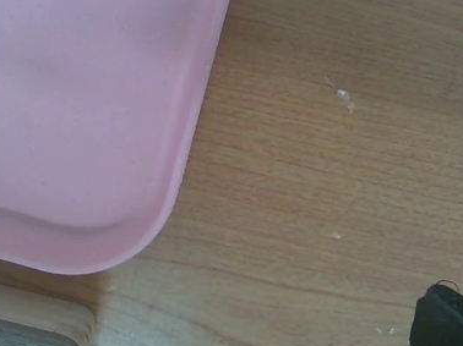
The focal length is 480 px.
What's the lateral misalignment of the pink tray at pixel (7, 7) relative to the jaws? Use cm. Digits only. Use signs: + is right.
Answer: -5.9
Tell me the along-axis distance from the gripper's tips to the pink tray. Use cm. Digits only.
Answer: 8.6
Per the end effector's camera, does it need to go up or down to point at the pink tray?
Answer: up
